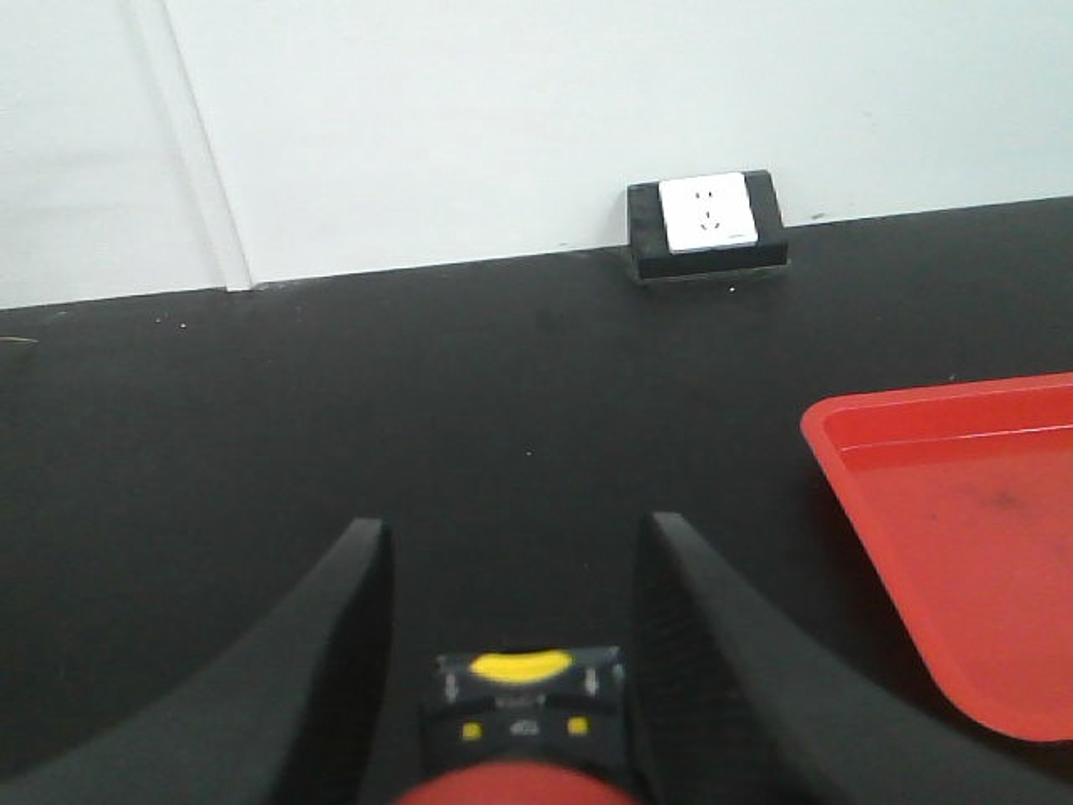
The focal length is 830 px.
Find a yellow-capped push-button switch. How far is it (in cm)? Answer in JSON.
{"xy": [508, 669], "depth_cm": 10.0}
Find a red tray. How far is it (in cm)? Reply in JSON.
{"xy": [951, 477], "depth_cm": 54.1}
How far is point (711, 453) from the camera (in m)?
0.592
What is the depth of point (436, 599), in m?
0.505
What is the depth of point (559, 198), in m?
0.882
